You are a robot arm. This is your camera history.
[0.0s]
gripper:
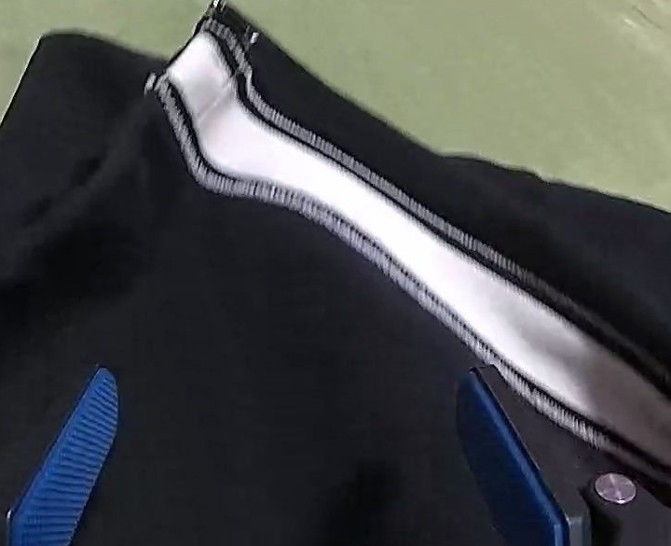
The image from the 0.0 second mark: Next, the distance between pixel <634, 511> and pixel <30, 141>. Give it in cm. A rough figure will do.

About 22 centimetres

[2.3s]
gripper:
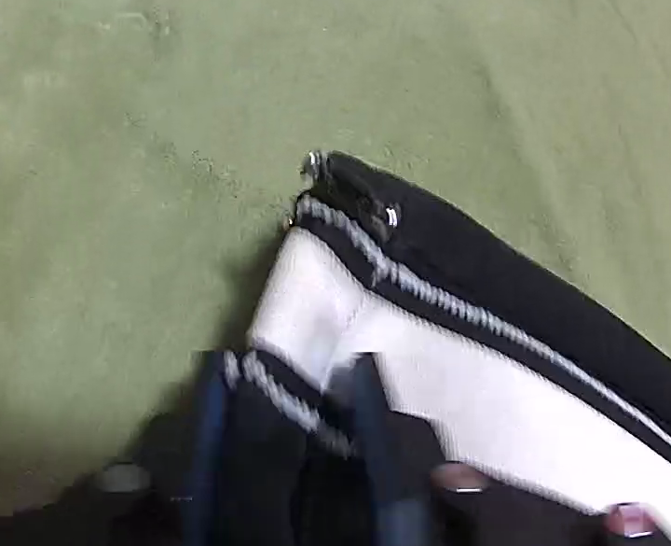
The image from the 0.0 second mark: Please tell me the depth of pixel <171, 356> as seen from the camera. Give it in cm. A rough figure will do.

About 17 centimetres

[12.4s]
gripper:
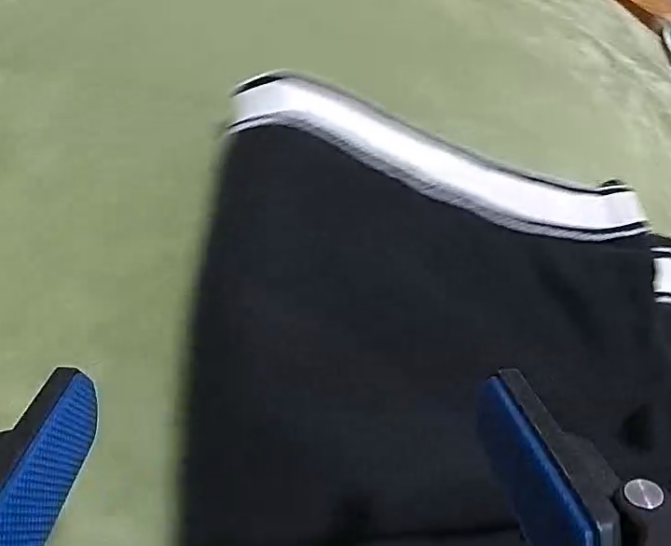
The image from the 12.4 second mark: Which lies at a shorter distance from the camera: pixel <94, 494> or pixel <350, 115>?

Pixel <94, 494>

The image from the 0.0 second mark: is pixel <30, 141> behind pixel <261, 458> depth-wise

Yes

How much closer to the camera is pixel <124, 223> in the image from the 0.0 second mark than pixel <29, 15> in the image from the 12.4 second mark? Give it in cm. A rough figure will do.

16 centimetres

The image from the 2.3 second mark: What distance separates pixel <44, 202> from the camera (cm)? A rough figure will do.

About 15 centimetres

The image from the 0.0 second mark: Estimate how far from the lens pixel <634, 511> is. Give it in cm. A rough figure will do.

About 7 centimetres

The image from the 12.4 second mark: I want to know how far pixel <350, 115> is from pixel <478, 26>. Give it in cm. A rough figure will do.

About 42 centimetres

